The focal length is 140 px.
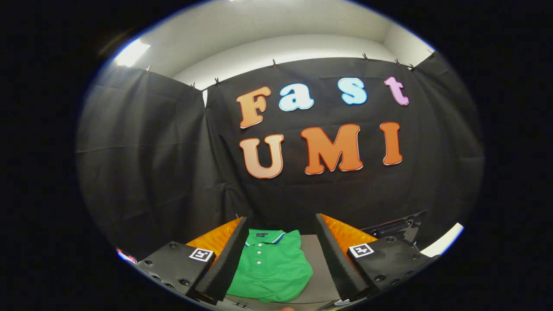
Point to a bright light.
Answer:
(131, 52)

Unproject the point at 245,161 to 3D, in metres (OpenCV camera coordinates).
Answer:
(-0.265, 0.000, 1.070)

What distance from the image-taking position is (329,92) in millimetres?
850

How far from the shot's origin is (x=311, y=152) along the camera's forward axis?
2.954ft

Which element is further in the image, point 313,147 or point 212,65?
point 212,65

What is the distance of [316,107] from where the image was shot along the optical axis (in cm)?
88.1

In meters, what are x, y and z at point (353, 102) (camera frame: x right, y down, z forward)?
(0.509, -0.466, 0.806)

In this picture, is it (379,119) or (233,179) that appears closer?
(379,119)

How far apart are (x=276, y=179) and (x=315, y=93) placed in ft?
2.519

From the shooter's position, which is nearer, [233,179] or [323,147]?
[323,147]

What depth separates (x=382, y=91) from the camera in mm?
730

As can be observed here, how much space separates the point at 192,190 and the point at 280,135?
0.772 meters

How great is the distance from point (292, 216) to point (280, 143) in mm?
642

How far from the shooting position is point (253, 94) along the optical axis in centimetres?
101.3

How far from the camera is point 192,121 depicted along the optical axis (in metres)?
0.957

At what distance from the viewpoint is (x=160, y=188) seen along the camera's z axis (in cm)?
62.8

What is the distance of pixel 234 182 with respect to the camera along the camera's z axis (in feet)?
3.693

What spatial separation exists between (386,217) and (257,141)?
119.3 centimetres

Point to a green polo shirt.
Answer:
[272, 268]
